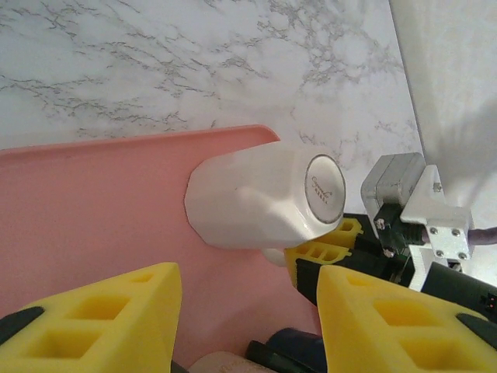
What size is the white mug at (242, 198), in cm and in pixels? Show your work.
Physical span ≈ 12.4 cm
Opposite edges: (186, 191), (343, 211)
Span in the image = √((343 − 186)² + (211 − 191)²) = 158 px
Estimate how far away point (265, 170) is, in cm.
19.6
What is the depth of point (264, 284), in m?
0.301
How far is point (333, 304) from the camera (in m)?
0.079
